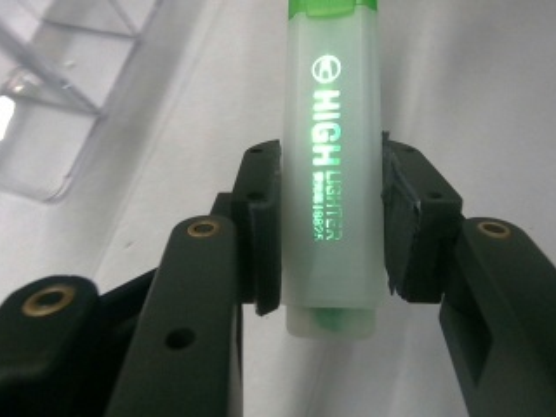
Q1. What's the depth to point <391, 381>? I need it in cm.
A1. 11.3

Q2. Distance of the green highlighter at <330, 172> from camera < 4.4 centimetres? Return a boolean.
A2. False

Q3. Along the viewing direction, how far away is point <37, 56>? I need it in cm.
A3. 18.6

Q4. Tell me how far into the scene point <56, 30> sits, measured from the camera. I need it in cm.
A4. 18.9

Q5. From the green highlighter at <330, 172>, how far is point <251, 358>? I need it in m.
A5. 0.074

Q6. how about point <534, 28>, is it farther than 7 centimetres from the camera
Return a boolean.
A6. True

